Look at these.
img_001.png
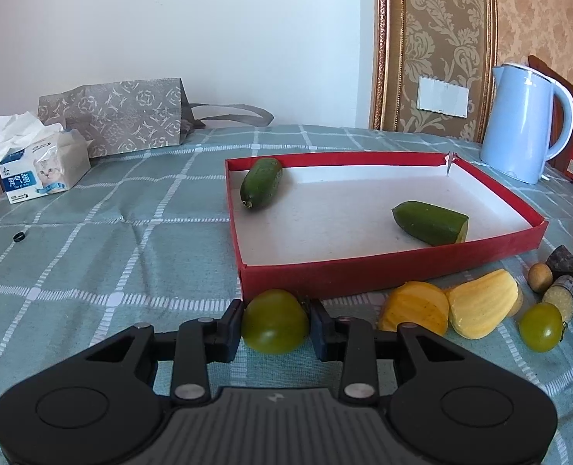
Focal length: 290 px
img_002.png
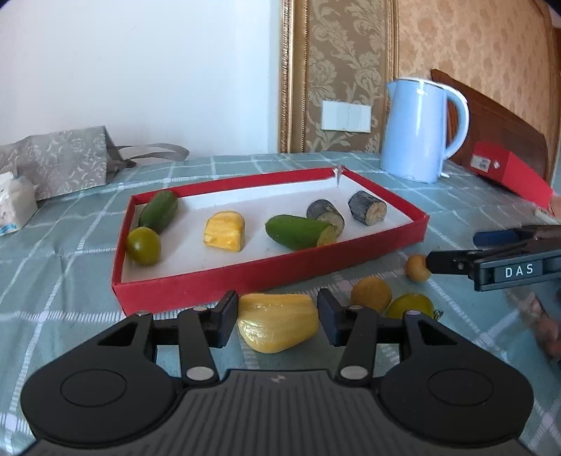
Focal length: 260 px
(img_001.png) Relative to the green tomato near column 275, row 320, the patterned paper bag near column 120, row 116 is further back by 0.272 meters.
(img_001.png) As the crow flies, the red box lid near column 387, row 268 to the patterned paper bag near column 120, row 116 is 0.465 meters.
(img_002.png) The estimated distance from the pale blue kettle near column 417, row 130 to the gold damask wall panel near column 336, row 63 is 0.343 meters.
